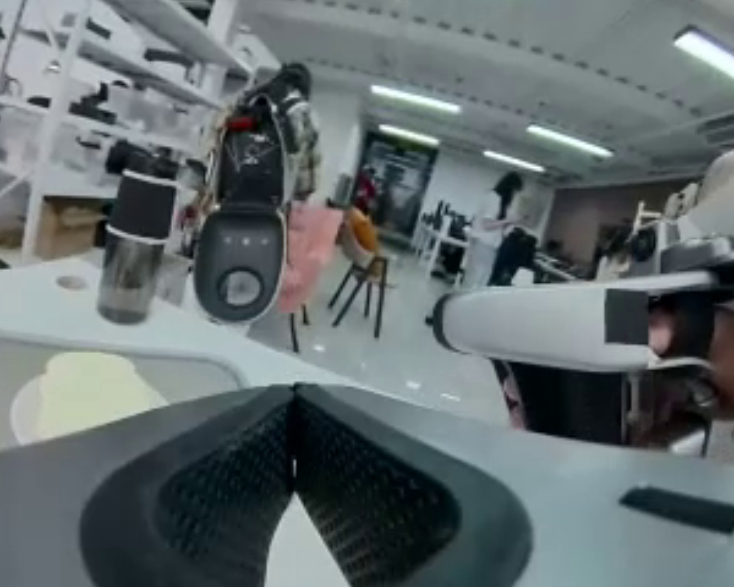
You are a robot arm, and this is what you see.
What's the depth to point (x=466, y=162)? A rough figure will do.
184 inches

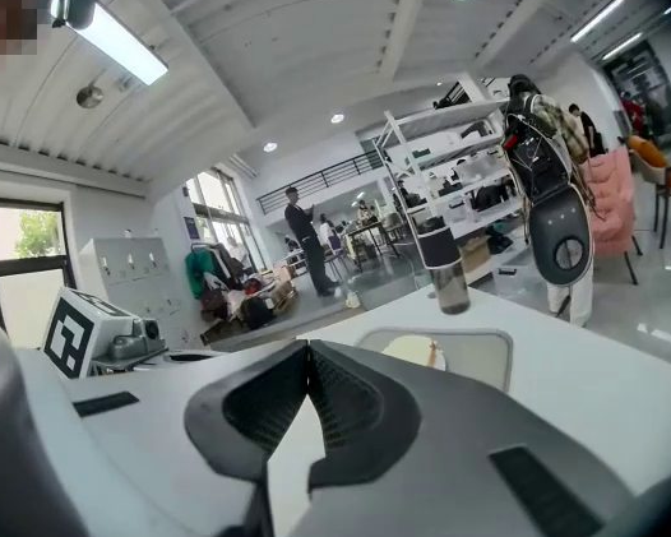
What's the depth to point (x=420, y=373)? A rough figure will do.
3 inches

